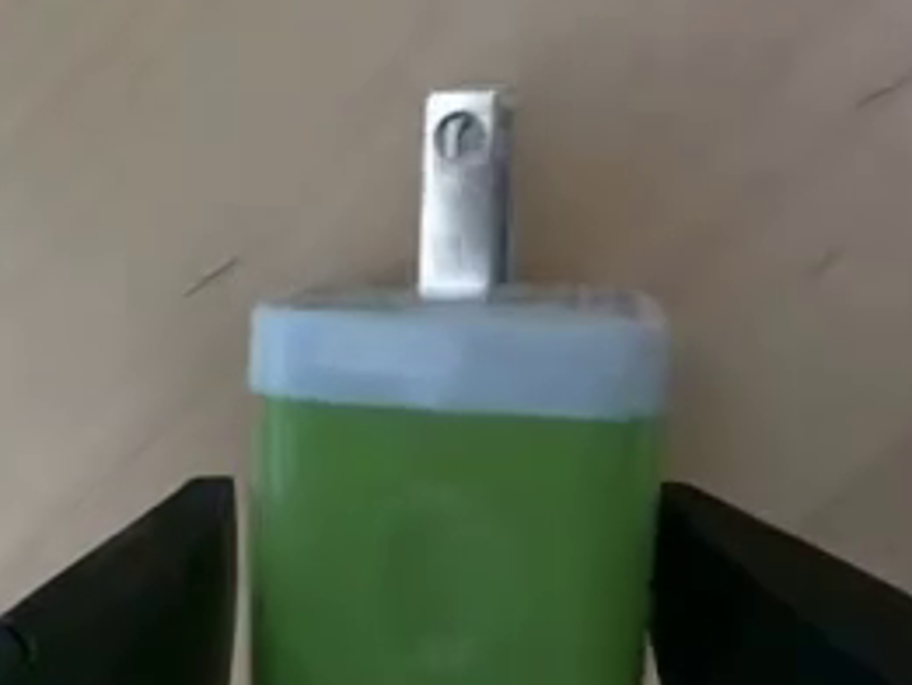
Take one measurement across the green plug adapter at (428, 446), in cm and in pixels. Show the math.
Actual size: about 3.0 cm
Opposite edges: (259, 438), (657, 457)
Size in the image = sqrt((657 - 259)^2 + (457 - 438)^2) = 398 px
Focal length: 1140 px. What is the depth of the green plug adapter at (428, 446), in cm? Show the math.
Distance = focal length * actual size / size in the image = 1140 * 3.0 / 398 = 8.6 cm
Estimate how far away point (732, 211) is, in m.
0.11
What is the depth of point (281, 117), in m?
0.12
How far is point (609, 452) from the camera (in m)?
0.08
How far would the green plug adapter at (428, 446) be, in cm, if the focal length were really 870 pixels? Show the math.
Distance = focal length * actual size / size in the image = 870 * 3.0 / 398 = 6.6 cm
